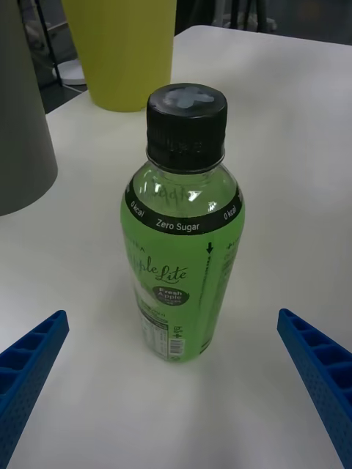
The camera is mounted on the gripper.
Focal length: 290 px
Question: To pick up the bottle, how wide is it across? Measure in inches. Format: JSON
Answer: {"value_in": 2.3}

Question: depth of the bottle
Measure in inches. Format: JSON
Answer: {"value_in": 5.1}

